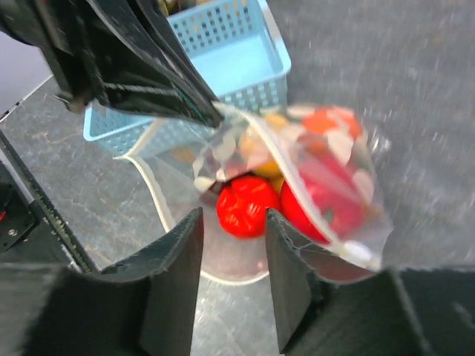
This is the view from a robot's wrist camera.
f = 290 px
Q1. What's the sideways direction that gets the gripper clear of the blue basket @ (x=252, y=96)?
A1. Left

Q2. Toward the glossy red plastic fruit @ (x=243, y=205), does the blue basket @ (x=252, y=96) need to move up or down in the image?
A2. Down

Q3. The glossy red plastic fruit @ (x=243, y=205) is fixed in place. Closer to the camera or farther from it: which way does the blue basket @ (x=252, y=96) have to go to reach it?
A3. Closer

